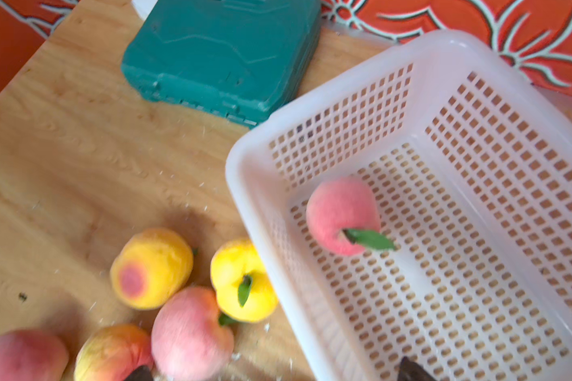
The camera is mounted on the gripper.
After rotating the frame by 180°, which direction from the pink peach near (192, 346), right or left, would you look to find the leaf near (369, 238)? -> left
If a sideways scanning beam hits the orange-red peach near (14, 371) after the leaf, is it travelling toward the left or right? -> left
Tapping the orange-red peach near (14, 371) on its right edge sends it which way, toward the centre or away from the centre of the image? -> away from the centre
